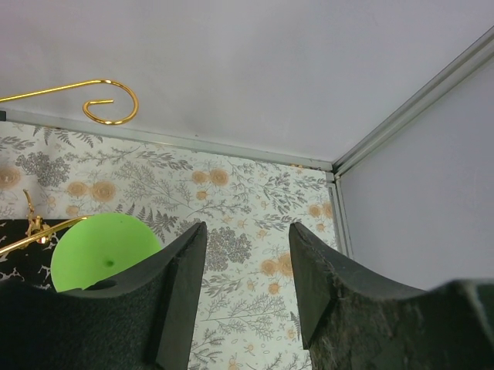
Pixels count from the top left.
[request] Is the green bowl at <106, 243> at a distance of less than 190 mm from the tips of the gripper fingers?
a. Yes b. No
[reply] a.
